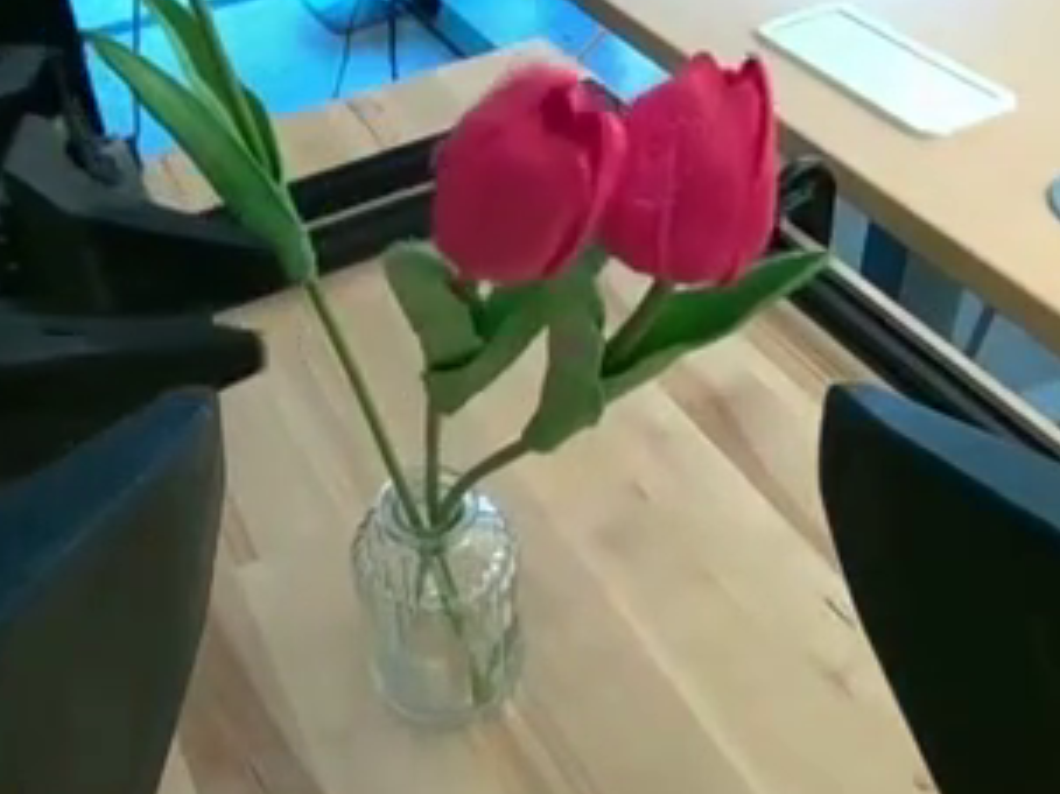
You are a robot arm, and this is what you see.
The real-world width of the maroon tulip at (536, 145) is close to 0.042 metres.
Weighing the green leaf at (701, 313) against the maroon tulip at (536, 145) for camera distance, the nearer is the maroon tulip.
